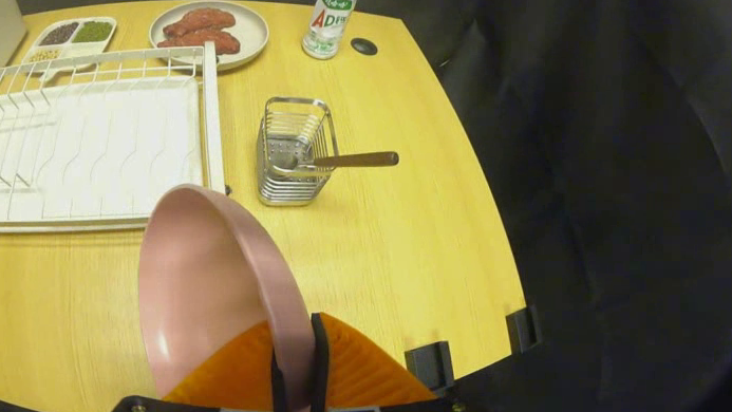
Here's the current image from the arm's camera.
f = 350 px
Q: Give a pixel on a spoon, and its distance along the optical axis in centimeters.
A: (350, 160), 31 centimeters
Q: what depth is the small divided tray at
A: 35 centimeters.
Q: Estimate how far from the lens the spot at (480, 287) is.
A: The camera is 44 centimeters from the spot at (480, 287).
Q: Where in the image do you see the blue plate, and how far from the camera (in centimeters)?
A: I don't see the blue plate anywhere in the frame.
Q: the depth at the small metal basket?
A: I'd say 41 centimeters.
